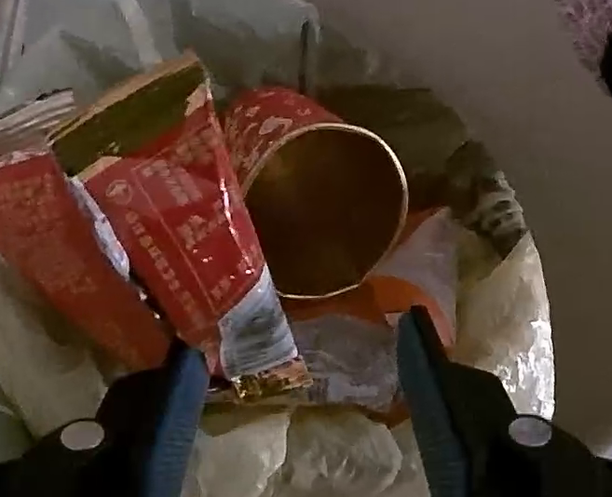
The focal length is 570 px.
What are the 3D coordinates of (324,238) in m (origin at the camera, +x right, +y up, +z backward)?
(0.007, 0.004, -0.221)

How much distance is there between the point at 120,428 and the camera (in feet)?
0.265

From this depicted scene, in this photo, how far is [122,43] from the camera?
0.208 m

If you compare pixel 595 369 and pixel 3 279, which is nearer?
pixel 3 279

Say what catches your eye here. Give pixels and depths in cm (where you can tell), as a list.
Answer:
- lined bin (502,369)
- red wrapper (185,239): 9.9 cm

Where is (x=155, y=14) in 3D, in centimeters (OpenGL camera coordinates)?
(-6.2, 9.5, -21.6)

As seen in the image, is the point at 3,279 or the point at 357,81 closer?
the point at 3,279

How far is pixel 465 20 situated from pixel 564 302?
160 millimetres

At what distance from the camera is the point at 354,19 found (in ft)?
0.854

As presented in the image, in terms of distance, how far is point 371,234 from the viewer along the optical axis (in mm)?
221

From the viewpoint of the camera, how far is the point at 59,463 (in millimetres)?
70

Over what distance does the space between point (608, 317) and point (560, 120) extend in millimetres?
115

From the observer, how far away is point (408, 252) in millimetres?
219

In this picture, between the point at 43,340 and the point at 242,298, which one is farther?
the point at 43,340

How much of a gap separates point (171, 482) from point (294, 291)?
0.135 m

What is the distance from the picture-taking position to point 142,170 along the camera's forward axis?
3.69 inches

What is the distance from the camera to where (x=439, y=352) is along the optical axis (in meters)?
0.102

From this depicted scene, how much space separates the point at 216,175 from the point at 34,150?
0.033 metres
